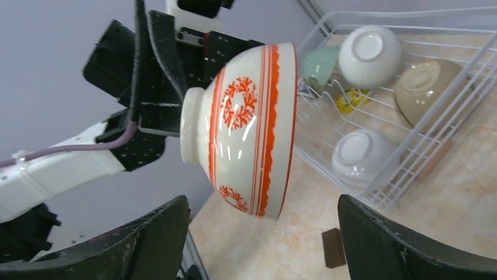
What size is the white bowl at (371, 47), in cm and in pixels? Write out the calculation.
Physical span ≈ 10.8 cm
Edges: (355, 30), (384, 82)
Apparent span = √((384 − 355)² + (82 − 30)²) = 60 px
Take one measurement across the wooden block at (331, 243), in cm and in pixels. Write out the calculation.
Physical span ≈ 6.0 cm
Edges: (329, 230), (336, 267)
Apparent span = √((336 − 329)² + (267 − 230)²) = 38 px
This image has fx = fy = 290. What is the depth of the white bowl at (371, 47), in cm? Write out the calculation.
Distance = focal length × physical span ÷ apparent span = 290 × 10.8 ÷ 60 = 52.2 cm
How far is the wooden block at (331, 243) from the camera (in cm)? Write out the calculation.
Distance = focal length × physical span ÷ apparent span = 290 × 6.0 ÷ 38 = 45.8 cm
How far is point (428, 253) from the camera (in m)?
0.076
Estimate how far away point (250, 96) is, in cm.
14.0
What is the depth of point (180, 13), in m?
0.269
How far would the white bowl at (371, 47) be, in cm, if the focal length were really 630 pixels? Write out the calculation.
Distance = focal length × physical span ÷ apparent span = 630 × 10.8 ÷ 60 = 113.4 cm
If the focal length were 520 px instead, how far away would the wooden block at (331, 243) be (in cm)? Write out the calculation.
Distance = focal length × physical span ÷ apparent span = 520 × 6.0 ÷ 38 = 82.1 cm
